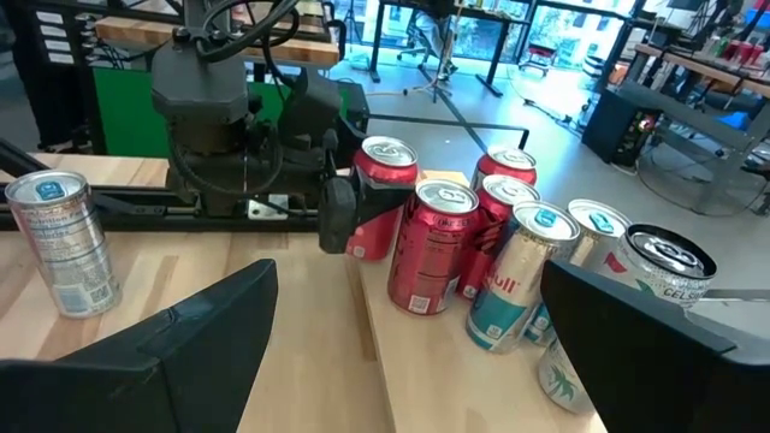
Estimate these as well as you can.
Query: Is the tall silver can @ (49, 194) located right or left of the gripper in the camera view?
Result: left
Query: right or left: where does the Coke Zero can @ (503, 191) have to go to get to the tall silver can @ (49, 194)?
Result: left
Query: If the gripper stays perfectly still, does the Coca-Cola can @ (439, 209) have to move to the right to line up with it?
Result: no
